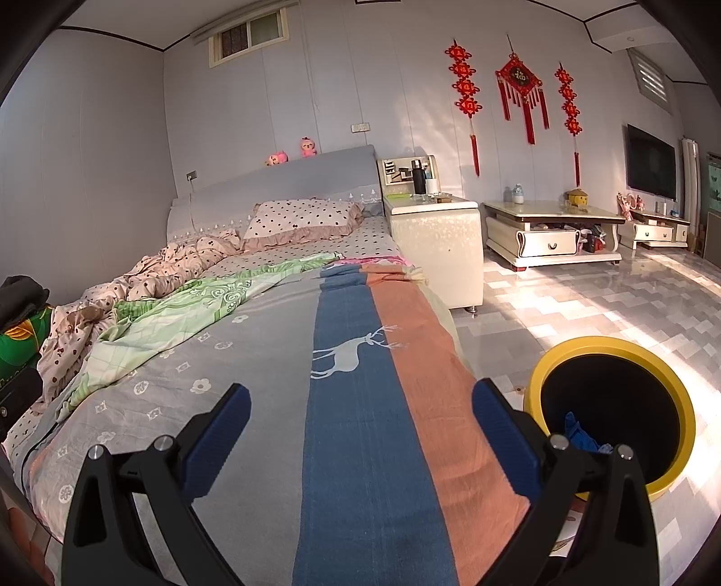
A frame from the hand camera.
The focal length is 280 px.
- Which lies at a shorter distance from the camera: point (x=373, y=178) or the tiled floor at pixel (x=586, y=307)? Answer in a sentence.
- Of point (x=373, y=178) and the tiled floor at pixel (x=586, y=307), nearest the camera position is the tiled floor at pixel (x=586, y=307).
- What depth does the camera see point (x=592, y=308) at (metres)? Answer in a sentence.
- From where the picture was taken, point (x=592, y=308) is about 1.24 metres away.
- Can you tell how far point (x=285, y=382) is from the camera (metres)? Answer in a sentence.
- The camera sees point (x=285, y=382) at a depth of 0.42 metres.
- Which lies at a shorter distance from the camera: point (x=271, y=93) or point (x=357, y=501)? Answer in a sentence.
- Measured from the camera, the closer of point (x=271, y=93) and point (x=357, y=501) is point (x=357, y=501).
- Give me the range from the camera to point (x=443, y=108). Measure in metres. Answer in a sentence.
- Point (x=443, y=108) has a depth from the camera of 1.88 metres.
